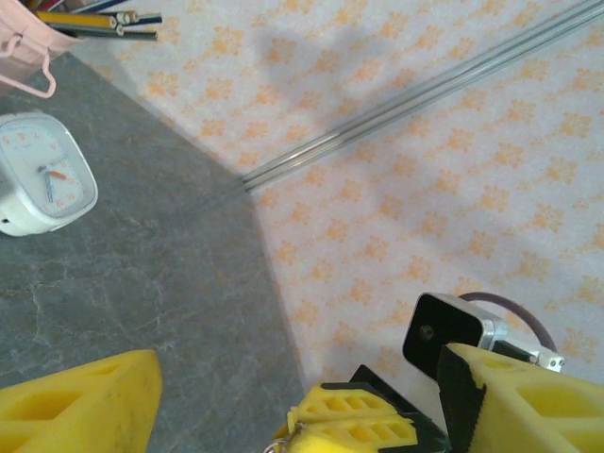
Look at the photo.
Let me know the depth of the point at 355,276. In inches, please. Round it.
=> 30 in.
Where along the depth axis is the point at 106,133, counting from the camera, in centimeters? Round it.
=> 46 cm.
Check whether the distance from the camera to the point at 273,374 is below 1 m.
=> Yes.
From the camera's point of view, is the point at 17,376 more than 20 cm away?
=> Yes.
